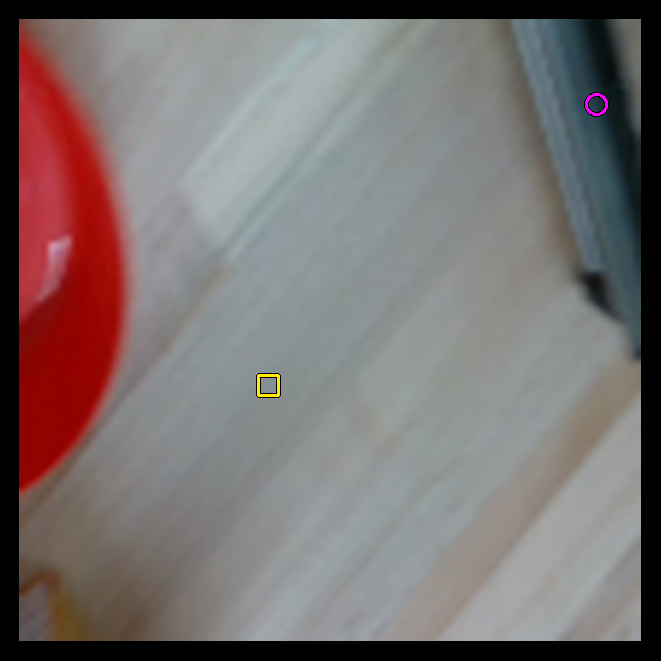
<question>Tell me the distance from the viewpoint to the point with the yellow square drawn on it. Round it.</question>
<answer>Roughly 32 cm.</answer>
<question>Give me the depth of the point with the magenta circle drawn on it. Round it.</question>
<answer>About 31 cm from the camera.</answer>
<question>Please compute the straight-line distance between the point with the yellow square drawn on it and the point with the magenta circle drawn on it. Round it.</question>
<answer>Looks like 17 cm.</answer>
